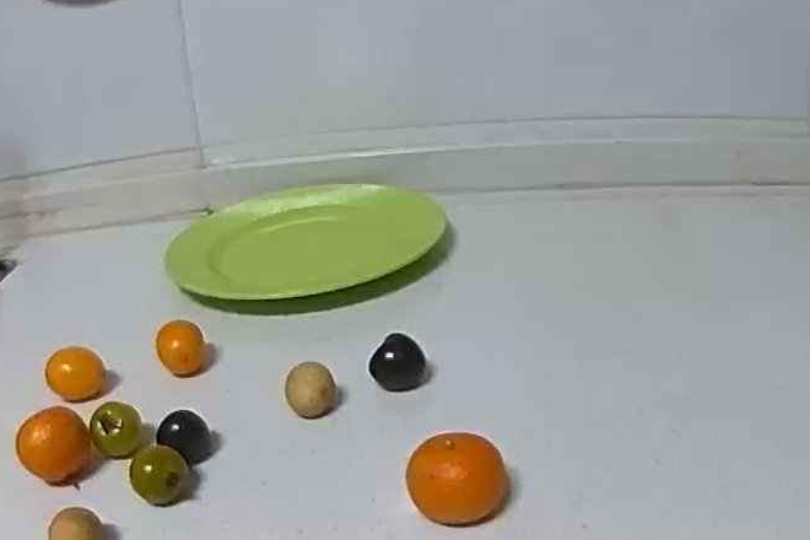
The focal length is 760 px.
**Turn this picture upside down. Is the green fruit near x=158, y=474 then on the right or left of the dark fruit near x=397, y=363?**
right

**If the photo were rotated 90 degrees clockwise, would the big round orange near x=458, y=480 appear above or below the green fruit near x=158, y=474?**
below

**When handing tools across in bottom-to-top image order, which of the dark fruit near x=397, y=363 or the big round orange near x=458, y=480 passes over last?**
the dark fruit

